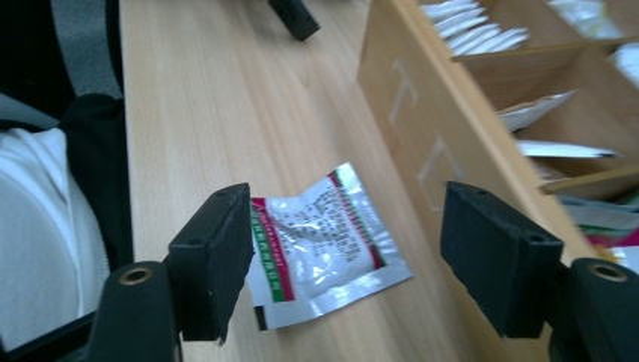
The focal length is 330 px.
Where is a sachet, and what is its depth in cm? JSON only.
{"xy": [324, 233], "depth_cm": 16.7}
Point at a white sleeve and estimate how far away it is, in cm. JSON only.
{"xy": [38, 227], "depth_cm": 18.0}
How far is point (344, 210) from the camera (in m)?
0.173
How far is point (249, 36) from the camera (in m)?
0.268
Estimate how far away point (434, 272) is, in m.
0.170
